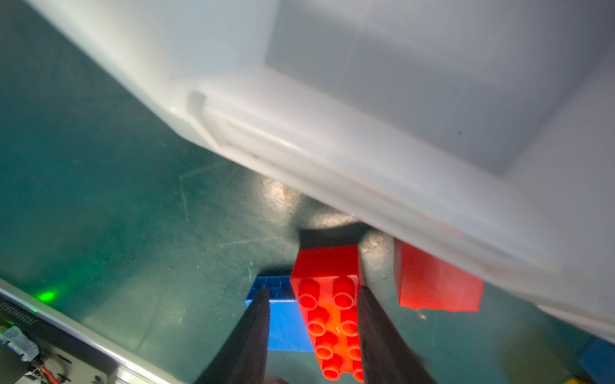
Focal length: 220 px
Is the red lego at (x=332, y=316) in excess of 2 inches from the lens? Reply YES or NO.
YES
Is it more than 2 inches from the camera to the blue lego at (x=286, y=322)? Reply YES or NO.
YES
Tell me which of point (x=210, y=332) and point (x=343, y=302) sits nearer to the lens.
point (x=343, y=302)
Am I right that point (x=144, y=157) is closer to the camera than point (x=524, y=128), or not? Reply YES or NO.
NO
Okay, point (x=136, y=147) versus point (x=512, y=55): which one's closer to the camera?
point (x=512, y=55)
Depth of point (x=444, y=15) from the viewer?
~3 inches
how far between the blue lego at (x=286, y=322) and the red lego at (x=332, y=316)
~1 inch
